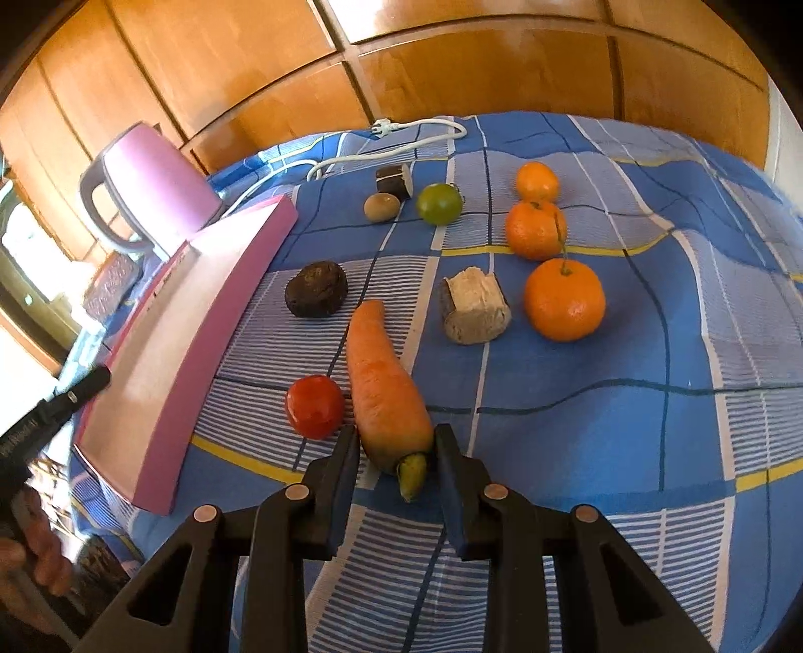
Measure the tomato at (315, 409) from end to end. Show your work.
Actual size: about 3.0 cm
Edges: (315, 374), (315, 440)
Size in the image = 440 - 374 = 66 px
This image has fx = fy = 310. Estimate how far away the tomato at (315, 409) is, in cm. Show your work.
Depth = focal length * actual size / size in the image = 310 * 3.0 / 66 = 14.1 cm
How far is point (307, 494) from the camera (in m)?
0.075
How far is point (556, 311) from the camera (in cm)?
11.8
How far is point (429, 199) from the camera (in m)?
0.198
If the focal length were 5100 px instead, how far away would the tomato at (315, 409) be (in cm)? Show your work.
Depth = focal length * actual size / size in the image = 5100 * 3.0 / 66 = 231.8 cm
